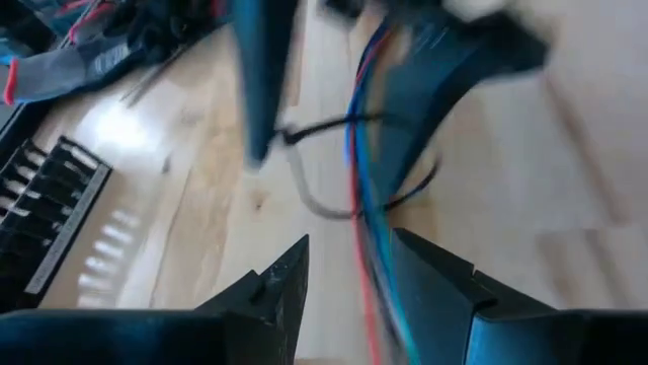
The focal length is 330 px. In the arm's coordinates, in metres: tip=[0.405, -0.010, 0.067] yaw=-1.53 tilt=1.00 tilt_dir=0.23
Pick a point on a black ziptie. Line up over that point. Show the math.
Black ziptie: at (339, 166)
Where the gripper would land: (387, 302)
Error right in the picture: about -0.021 m
Error up in the picture: about 0.089 m
Picture right, in the arm's axes = (cos(yaw), sin(yaw)) = (cos(-1.53), sin(-1.53)) = (0.041, -0.999)
Picture up, in the arm's axes = (-sin(yaw), cos(yaw)) = (0.999, 0.041)
Move = error right * picture right + error up * picture up = -0.021 * (0.041, -0.999) + 0.089 * (0.999, 0.041) = (0.088, 0.025) m
Target = tip + move = (0.405, -0.010) + (0.088, 0.025) = (0.493, 0.015) m
Distance to move = sqrt(0.088^2 + 0.025^2) = 0.091 m
Lined up to begin with (within 0.02 m)? 0.091 >= 0.02, so no
